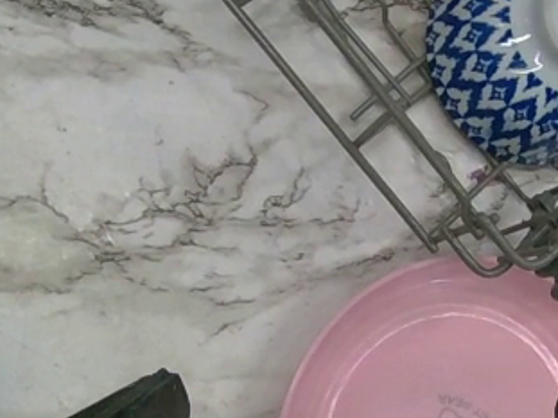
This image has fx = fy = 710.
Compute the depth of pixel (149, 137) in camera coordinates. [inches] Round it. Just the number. 14
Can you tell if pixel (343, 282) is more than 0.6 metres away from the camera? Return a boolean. False
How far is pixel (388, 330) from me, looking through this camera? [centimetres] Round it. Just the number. 35
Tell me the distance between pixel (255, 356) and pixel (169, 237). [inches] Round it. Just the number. 3
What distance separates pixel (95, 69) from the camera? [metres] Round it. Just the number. 0.35
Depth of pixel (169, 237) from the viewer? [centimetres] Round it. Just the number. 34
